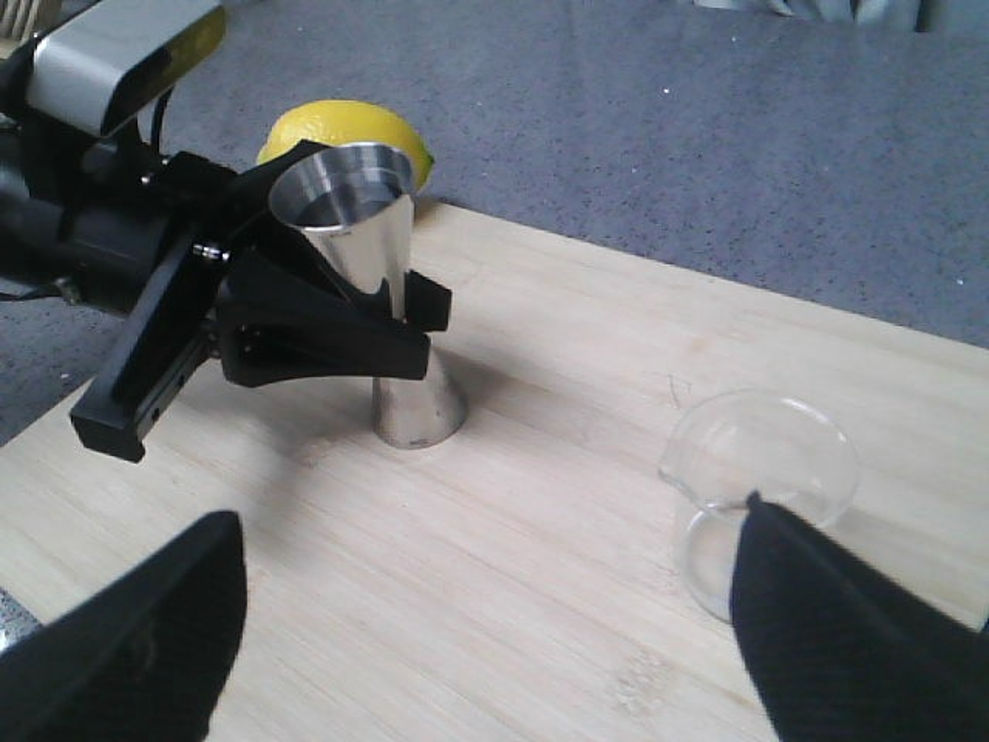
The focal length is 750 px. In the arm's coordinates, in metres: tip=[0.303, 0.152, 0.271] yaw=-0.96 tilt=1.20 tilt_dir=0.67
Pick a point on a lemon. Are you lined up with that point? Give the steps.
Lemon: at (328, 122)
Spot straight below the gripper: below the picture
Error right in the picture: about -0.093 m
Error up in the picture: about 0.302 m
Picture right, in the arm's axes = (cos(yaw), sin(yaw)) = (cos(-0.96), sin(-0.96)) = (0.574, -0.819)
Picture up, in the arm's axes = (-sin(yaw), cos(yaw)) = (0.819, 0.574)
Move = error right * picture right + error up * picture up = -0.093 * (0.574, -0.819) + 0.302 * (0.819, 0.574) = (0.194, 0.250) m
Target = tip + move = (0.303, 0.152) + (0.194, 0.250) = (0.497, 0.402) m
Distance to move = sqrt(0.194^2 + 0.250^2) = 0.316 m
Lined up (within 0.02 m)? 0.316 >= 0.02, so no
